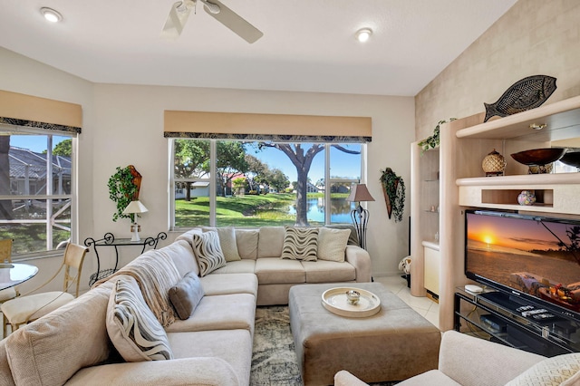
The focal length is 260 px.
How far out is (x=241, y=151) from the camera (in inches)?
157

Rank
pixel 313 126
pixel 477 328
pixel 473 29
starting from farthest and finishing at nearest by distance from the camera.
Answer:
pixel 313 126, pixel 473 29, pixel 477 328

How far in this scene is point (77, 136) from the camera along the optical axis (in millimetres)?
3438

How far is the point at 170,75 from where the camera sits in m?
3.40

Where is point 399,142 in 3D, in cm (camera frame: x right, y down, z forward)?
(172, -79, 404)

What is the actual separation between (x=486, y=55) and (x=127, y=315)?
155 inches

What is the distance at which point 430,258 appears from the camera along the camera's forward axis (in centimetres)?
316

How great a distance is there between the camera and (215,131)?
3.70 meters

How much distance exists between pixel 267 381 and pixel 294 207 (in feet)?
8.47

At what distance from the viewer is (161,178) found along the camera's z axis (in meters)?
3.70

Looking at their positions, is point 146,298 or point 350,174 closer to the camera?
point 146,298

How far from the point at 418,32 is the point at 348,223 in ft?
8.59

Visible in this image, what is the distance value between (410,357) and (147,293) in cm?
175

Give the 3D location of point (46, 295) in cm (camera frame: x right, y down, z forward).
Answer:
(-210, 89, 221)

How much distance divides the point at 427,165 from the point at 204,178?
314cm

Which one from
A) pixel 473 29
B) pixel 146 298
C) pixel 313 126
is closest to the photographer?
pixel 146 298

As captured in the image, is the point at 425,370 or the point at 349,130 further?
the point at 349,130

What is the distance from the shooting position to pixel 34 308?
2.01 meters

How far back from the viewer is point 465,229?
95.5 inches

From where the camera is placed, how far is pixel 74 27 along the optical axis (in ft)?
8.30

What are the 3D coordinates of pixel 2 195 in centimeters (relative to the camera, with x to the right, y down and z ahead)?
(-338, 3, 302)

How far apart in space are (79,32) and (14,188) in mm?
2044
